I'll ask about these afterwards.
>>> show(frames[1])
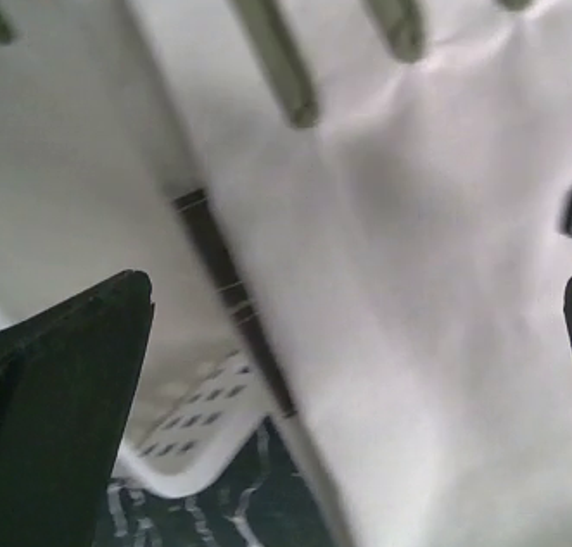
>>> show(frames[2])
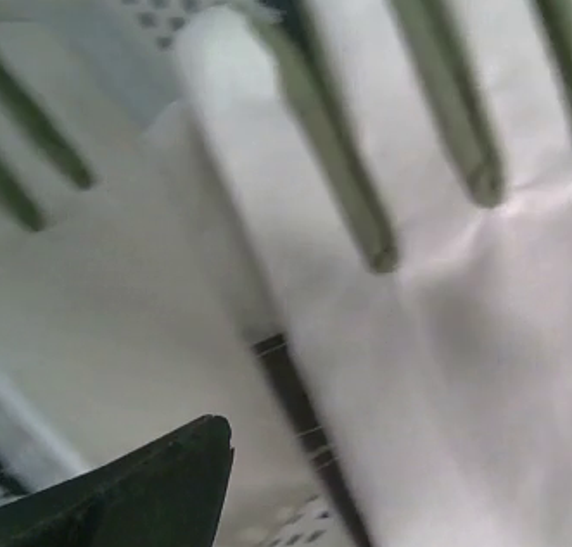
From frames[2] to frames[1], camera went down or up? down
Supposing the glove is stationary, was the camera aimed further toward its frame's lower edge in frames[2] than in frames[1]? no
